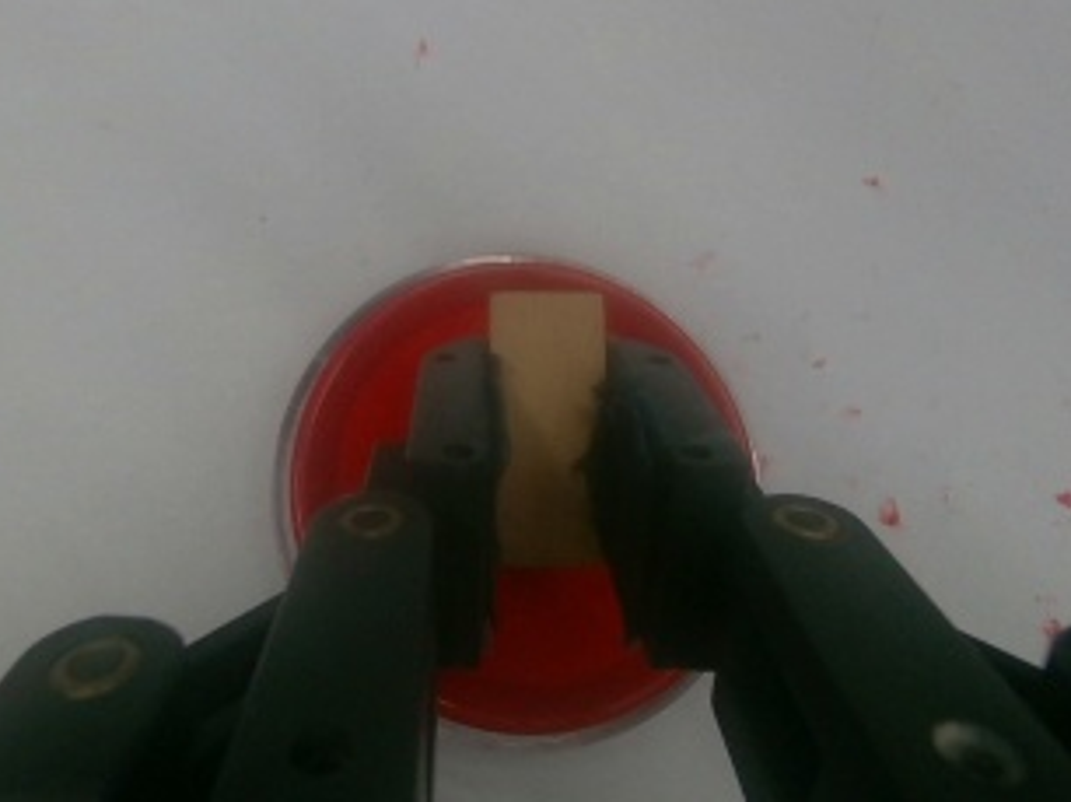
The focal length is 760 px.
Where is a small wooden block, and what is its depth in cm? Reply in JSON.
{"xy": [547, 323], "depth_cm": 10.0}
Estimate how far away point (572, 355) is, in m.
0.099
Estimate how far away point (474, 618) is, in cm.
7.9
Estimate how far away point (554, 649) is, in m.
0.117
